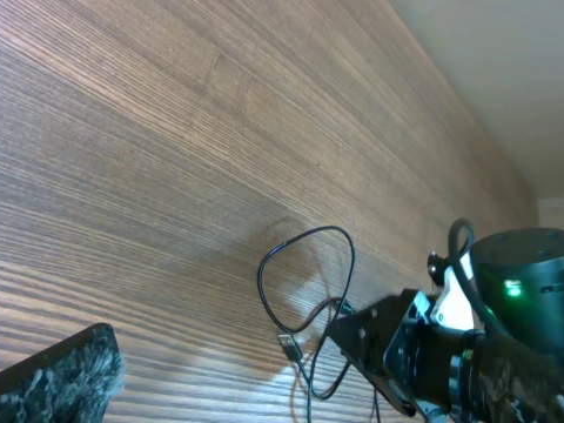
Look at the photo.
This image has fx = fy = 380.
Find which of the surface at <373, 296> and the surface at <557, 210> lies farther from the camera.
surface at <557, 210>
By how much does the camera's distance to the surface at <313, 96> exceed its distance to the surface at <269, 315>? [cm] Digits only.
7.7
Say the depth of the surface at <356, 193>. [cm] Digits only.
44.8
camera to the surface at <159, 121> distance pls
[cm] Digits only.
29.6
Camera distance of the surface at <112, 357>? [cm] Digits only.
9.6
